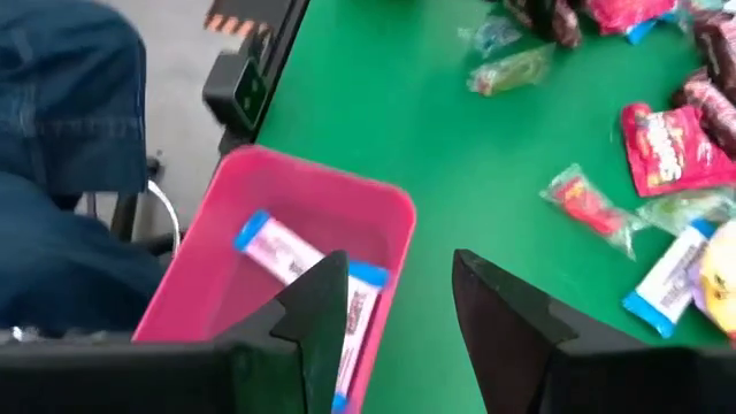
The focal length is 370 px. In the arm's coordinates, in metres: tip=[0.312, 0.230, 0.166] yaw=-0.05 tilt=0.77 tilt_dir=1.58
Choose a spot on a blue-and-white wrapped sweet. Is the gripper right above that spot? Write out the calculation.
Blue-and-white wrapped sweet: at (278, 253)
Where the gripper would land: (393, 327)
Gap right in the image ~ -0.082 m
Gap up in the image ~ 0.048 m
Image right, in the arm's axes = (cos(yaw), sin(yaw)) = (cos(-0.05), sin(-0.05)) = (0.999, -0.050)
Image up, in the arm's axes = (-sin(yaw), cos(yaw)) = (0.050, 0.999)
Move = gap right * image right + gap up * image up = -0.082 * (0.999, -0.050) + 0.048 * (0.050, 0.999) = (-0.080, 0.052) m
Goal = tip + move = (0.312, 0.230) + (-0.080, 0.052) = (0.232, 0.282) m
Length of the move = sqrt((-0.080)**2 + 0.052**2) = 0.095 m
Lined up (within 0.02 m)? 0.095 >= 0.02, so no
